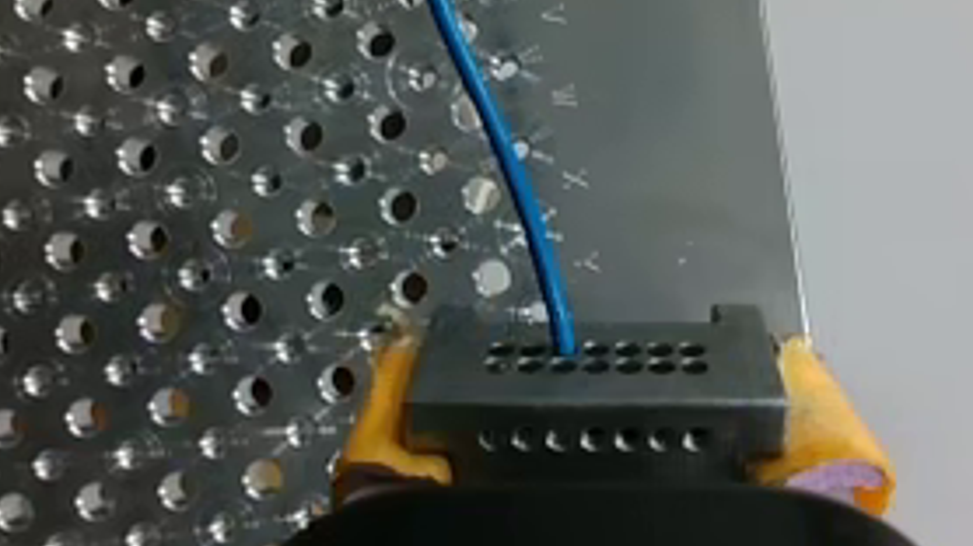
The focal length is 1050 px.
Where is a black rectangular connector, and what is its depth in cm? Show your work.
Location: (659, 407)
Opposite edges: (411, 393), (782, 393)
Span in pixels = 782 - 411 = 371 px
Real span ≈ 4.3 cm
Distance = focal length · real span / span in pixels = 1050 · 4.3 / 371 = 12.2 cm
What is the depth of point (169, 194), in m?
0.25
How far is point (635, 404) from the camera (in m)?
0.12
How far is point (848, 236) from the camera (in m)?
0.26
